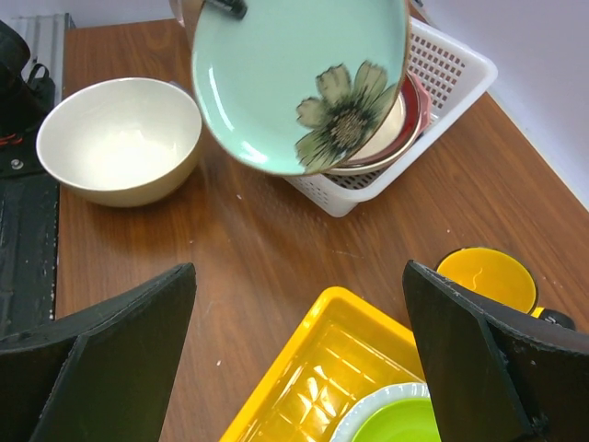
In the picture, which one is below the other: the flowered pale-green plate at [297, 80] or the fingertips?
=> The fingertips appear below the flowered pale-green plate at [297, 80] in the picture.
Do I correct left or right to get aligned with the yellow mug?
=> I'm going with right.
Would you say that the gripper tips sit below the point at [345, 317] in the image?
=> No.
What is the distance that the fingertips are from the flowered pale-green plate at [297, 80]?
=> The flowered pale-green plate is 215 millimetres away.
